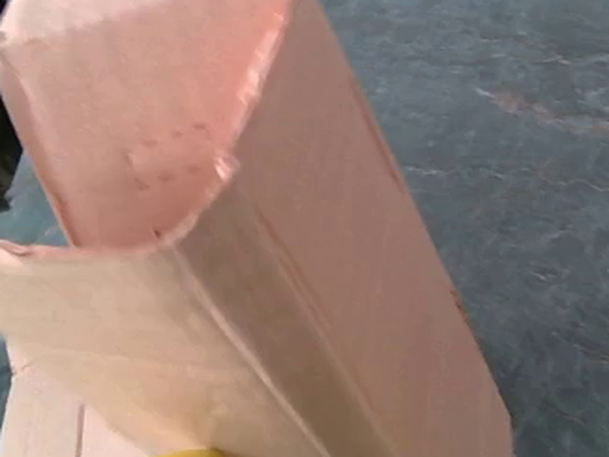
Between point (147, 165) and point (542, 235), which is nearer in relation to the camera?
point (147, 165)

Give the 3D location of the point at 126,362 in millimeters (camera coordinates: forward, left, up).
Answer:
(85, 19, -15)

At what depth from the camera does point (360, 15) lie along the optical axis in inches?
18.85

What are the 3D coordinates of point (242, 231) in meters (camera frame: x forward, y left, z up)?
(0.069, 0.005, 0.000)

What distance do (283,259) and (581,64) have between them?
0.989 feet

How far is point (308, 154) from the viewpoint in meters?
0.086

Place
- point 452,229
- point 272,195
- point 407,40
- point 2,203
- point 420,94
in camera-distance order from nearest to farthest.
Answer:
point 272,195, point 2,203, point 452,229, point 420,94, point 407,40

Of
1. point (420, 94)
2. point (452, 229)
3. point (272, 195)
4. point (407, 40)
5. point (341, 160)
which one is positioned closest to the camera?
point (272, 195)

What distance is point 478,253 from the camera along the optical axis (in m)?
0.322

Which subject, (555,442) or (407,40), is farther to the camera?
(407,40)

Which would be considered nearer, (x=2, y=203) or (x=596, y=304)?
(x=2, y=203)

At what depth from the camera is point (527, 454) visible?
0.263m

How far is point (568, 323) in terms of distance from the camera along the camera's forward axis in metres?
0.275

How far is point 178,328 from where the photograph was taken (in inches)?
2.91

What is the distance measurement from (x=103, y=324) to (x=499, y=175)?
28.0 centimetres

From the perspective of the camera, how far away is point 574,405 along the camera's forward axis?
25.9 centimetres

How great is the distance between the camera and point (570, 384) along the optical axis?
26.4 centimetres

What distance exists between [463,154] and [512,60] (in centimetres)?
5.7

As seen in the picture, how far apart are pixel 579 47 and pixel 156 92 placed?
0.296 metres

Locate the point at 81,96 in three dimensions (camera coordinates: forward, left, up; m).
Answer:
(0.090, 0.026, 0.016)

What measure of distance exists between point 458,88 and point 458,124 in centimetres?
2.4

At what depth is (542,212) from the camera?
308 millimetres

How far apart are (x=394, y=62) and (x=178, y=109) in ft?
1.164
